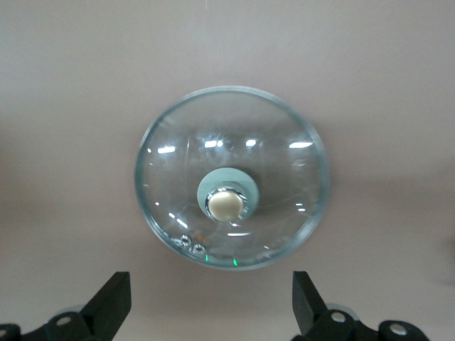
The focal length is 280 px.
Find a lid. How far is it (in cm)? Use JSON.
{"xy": [231, 180], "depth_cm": 29.8}
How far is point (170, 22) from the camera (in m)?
0.29
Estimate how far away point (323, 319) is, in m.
0.10
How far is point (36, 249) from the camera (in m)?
0.38
